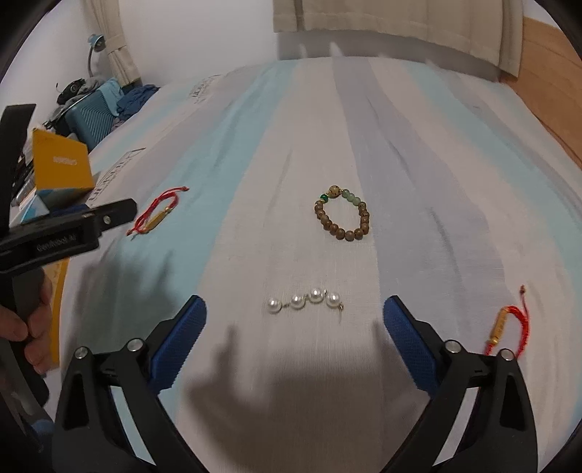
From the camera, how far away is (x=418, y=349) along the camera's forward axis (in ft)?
0.237

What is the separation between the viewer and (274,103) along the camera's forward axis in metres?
0.470

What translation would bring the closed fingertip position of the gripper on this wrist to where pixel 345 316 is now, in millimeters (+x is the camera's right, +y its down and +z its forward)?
(33, 20, 22)

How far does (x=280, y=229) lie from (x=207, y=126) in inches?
14.73

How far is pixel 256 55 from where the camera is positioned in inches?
31.01

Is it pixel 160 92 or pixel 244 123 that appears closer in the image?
pixel 244 123

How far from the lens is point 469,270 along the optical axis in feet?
0.518

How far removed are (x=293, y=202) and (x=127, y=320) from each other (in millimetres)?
211

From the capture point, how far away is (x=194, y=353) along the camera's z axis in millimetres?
142

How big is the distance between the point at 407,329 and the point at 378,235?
0.117 meters

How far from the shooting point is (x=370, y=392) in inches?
4.54

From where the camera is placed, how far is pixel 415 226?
195 mm

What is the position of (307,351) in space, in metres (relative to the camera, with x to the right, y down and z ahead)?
(0.007, 0.078, 0.139)

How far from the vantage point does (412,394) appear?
10.8 centimetres

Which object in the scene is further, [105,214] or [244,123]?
[244,123]

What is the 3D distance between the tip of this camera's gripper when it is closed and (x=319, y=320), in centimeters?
3.6

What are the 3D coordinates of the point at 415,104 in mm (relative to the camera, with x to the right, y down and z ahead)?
(296, -331, 431)

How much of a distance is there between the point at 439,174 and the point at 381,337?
0.227m

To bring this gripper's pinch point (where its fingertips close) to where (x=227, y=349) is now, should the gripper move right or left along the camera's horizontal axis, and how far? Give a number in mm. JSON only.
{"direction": "left", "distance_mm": 52}

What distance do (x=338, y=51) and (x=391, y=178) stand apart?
3.095ft

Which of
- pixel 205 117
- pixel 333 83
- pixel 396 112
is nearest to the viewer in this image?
pixel 396 112

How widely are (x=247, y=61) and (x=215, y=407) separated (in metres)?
1.202

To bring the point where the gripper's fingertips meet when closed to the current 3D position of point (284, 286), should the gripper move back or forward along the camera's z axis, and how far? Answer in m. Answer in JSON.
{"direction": "forward", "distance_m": 0.042}

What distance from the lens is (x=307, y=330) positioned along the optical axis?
0.487 ft

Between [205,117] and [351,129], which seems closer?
[351,129]

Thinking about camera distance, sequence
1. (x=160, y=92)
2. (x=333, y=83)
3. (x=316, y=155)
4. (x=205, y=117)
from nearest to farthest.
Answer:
(x=316, y=155) < (x=205, y=117) < (x=333, y=83) < (x=160, y=92)

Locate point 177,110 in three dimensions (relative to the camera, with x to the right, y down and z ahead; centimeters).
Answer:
(-41.8, -44.1, 60.5)
